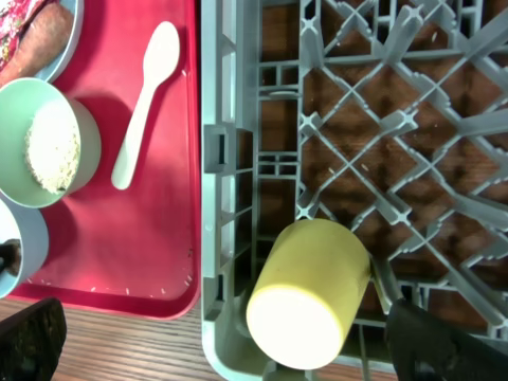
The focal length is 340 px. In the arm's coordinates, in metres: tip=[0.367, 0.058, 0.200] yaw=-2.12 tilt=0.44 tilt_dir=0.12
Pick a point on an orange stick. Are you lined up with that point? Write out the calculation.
Orange stick: at (28, 58)
Where the gripper would land: (294, 210)
Offset right in the picture ≈ -0.245 m
Offset up in the picture ≈ 0.136 m
Picture right, in the arm's axes = (cos(yaw), sin(yaw)) = (cos(-2.12), sin(-2.12)) = (-0.522, -0.853)
Picture up, in the arm's axes = (-sin(yaw), cos(yaw)) = (0.853, -0.522)
Move = offset right × picture right + offset up × picture up = -0.245 × (-0.522, -0.853) + 0.136 × (0.853, -0.522) = (0.244, 0.138) m
Goal = tip + move = (0.367, 0.058) + (0.244, 0.138) = (0.611, 0.196) m
Distance to move = √(0.244² + 0.138²) = 0.280 m
Lined up (within 0.02 m)? 0.280 ≥ 0.02, so no
